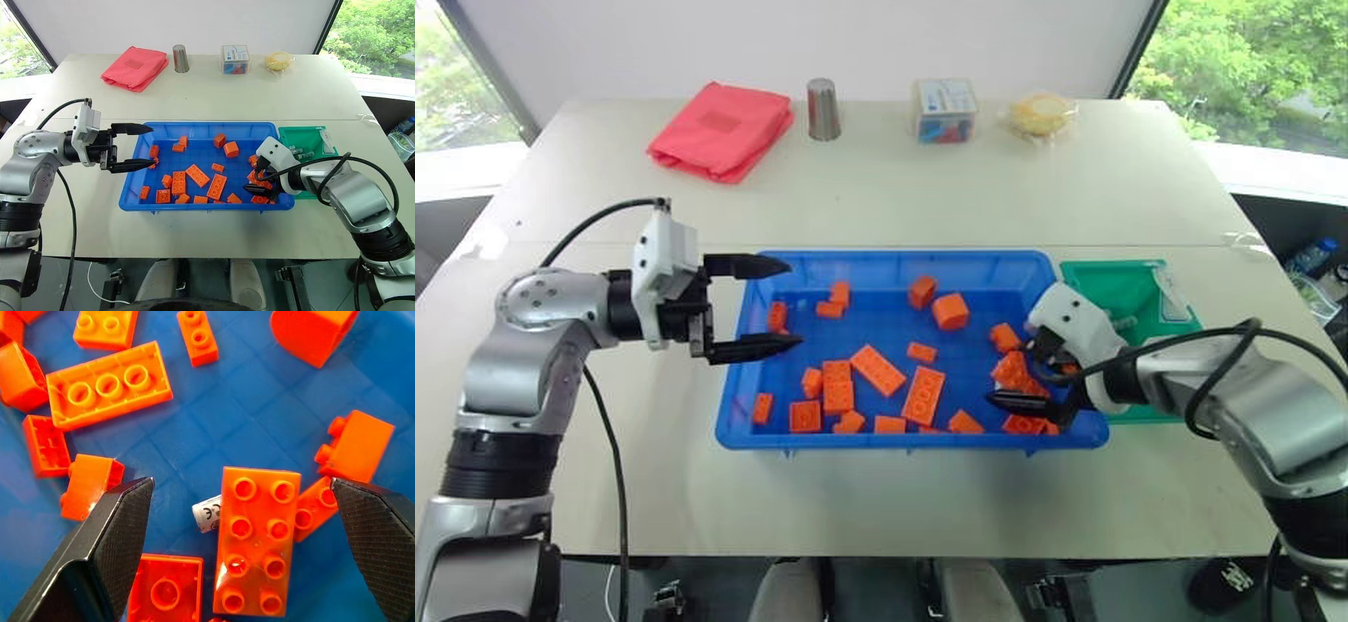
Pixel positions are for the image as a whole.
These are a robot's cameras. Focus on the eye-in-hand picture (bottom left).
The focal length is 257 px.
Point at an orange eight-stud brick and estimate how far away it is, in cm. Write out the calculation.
Location: (257, 538)
Edges: (217, 539), (292, 545)
Size in pixels = √((292 − 217)² + (545 − 539)²) = 75 px
Physical size ≈ 2.9 cm
Depth = focal length × physical size ÷ size in pixels = 257 × 2.9 ÷ 75 = 9.9 cm
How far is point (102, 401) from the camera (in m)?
0.134
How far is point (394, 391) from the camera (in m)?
0.135
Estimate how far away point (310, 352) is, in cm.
13.5
